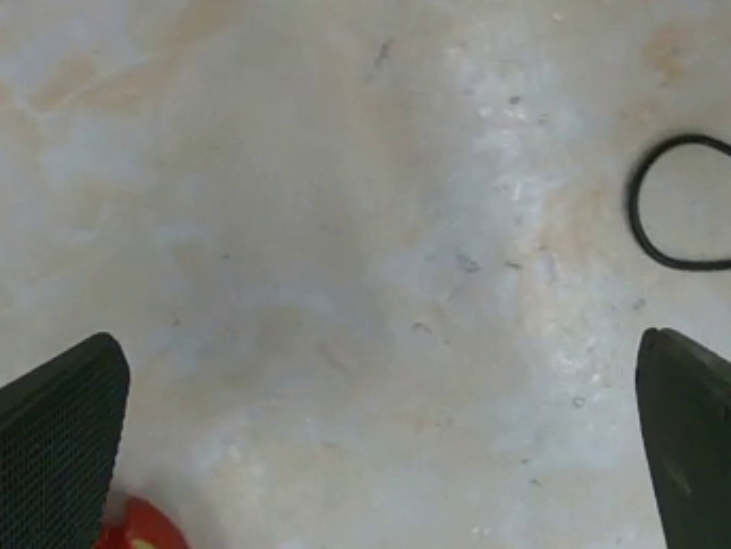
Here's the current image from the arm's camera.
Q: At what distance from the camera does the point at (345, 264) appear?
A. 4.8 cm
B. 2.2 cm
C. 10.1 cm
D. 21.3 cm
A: D.
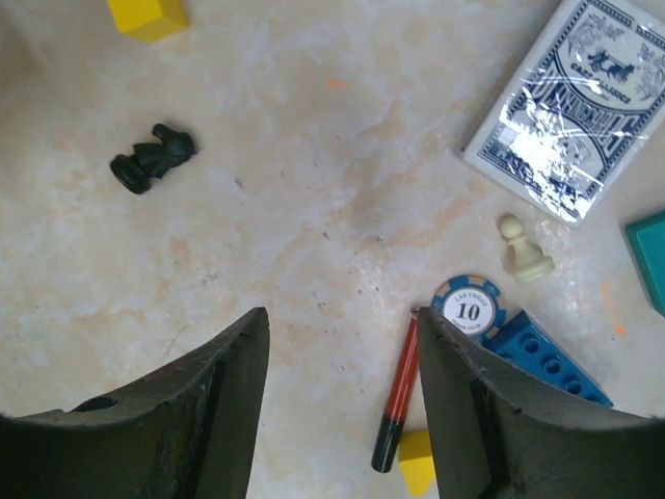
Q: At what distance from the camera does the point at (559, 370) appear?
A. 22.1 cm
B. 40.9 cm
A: A.
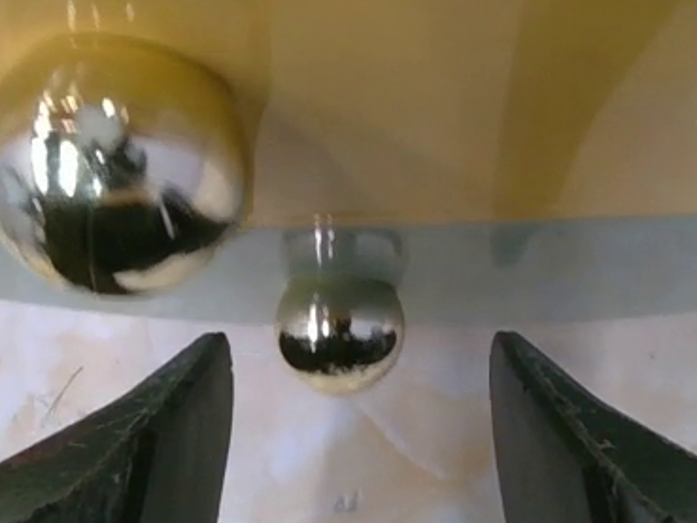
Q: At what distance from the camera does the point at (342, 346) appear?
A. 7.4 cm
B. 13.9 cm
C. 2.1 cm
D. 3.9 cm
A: B.
